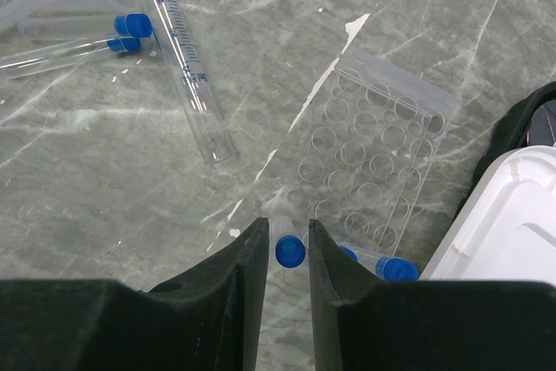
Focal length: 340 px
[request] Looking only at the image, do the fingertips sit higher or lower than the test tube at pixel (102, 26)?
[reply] The fingertips are lower in the image.
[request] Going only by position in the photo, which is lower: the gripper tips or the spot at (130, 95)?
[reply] The gripper tips are lower in the photo.
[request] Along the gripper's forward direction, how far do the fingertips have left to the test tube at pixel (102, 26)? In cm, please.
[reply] 12.9cm ahead.
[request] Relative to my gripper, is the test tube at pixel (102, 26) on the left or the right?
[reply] Should be left.
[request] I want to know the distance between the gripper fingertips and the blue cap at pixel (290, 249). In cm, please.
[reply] About 1.3cm.
